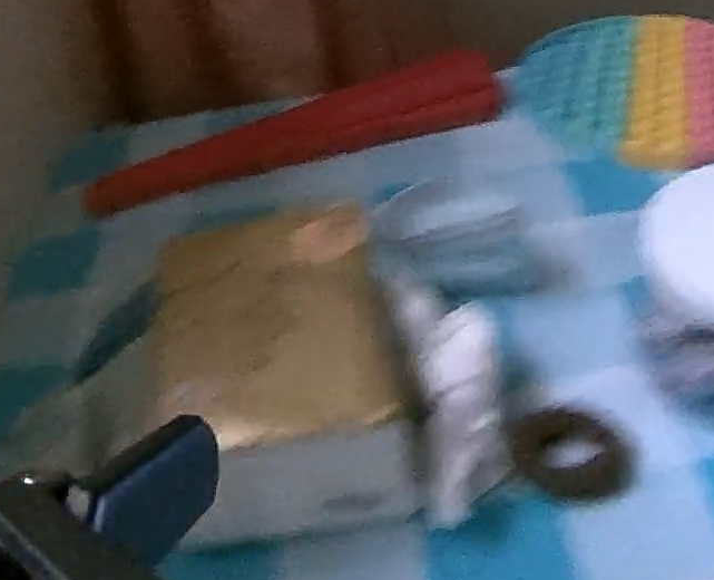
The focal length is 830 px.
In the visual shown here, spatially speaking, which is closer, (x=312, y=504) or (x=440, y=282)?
(x=312, y=504)

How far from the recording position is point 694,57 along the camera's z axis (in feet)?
1.803

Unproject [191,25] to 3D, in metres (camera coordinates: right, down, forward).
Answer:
(-0.150, -0.227, 0.692)

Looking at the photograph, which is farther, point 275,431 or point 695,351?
point 695,351

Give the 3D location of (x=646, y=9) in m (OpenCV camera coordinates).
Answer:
(0.468, -0.460, 1.249)

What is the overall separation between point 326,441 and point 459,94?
31.7 cm

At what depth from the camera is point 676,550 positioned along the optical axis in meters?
0.284

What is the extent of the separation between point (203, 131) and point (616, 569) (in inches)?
16.35

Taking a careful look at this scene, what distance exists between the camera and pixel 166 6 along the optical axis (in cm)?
68.0

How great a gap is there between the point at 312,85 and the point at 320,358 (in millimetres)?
408

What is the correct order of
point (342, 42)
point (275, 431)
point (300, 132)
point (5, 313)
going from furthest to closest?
point (342, 42) → point (300, 132) → point (5, 313) → point (275, 431)

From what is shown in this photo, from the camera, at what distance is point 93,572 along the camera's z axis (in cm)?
7.9

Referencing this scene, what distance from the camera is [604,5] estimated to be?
1244mm

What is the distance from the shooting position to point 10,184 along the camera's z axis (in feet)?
1.615

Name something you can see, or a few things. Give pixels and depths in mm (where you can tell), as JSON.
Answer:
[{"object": "ring", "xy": [573, 456]}, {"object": "toy", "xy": [461, 405], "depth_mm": 321}]

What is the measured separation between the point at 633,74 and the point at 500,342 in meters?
0.262

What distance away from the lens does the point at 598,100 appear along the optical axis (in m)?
0.518

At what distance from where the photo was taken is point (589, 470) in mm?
306
